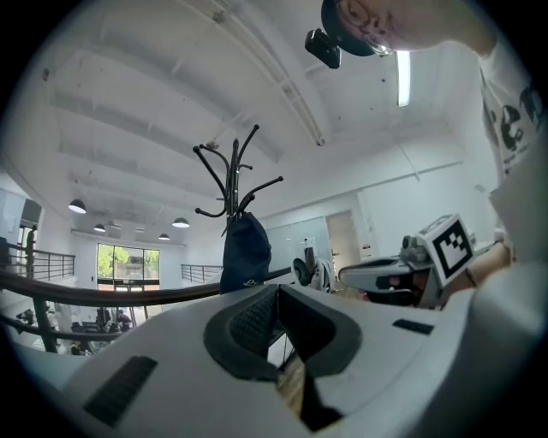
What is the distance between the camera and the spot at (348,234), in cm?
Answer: 411.6 cm
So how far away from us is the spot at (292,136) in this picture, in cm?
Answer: 268.9 cm
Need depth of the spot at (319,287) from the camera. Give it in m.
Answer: 1.121 m
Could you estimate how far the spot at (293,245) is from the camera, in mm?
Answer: 4896 mm
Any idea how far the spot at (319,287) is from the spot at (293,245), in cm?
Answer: 380.2 cm
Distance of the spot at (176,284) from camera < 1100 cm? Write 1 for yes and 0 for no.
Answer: 1
